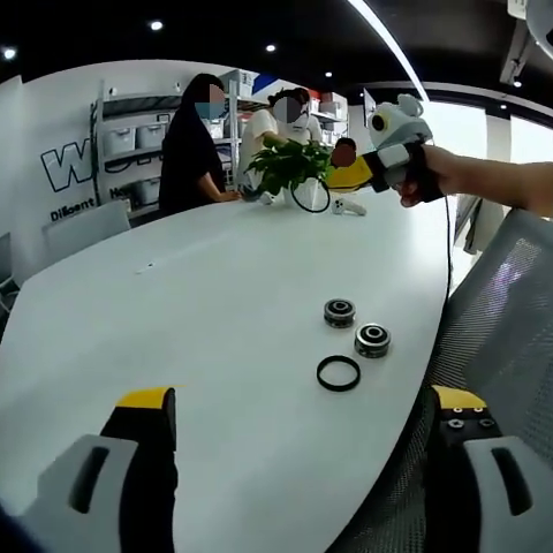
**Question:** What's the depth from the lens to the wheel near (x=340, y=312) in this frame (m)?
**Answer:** roughly 0.306 meters

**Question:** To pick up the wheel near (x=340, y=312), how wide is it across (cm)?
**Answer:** roughly 4.0 centimeters

